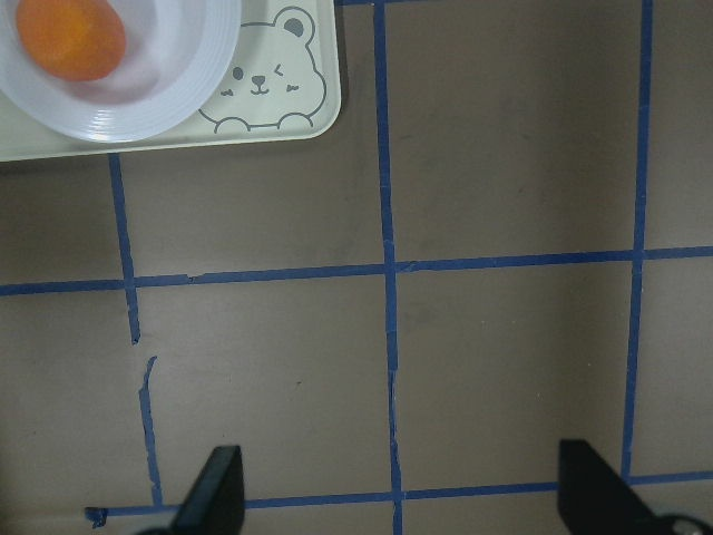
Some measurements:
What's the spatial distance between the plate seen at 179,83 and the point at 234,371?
10.6 inches

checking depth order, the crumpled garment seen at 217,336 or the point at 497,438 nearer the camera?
Can't see any crumpled garment

